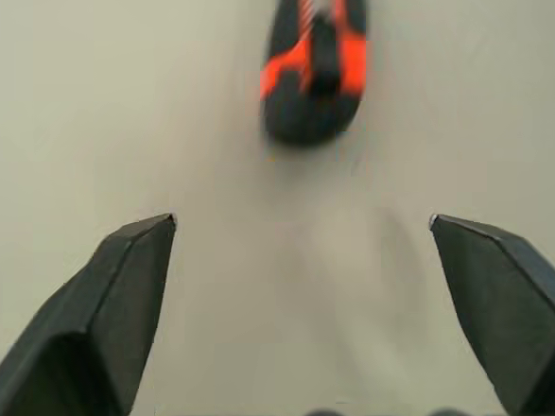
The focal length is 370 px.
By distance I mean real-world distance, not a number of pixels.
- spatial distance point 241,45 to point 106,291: 12.2 centimetres
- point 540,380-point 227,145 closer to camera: point 540,380
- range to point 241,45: 15.2 centimetres
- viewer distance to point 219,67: 15.0 centimetres
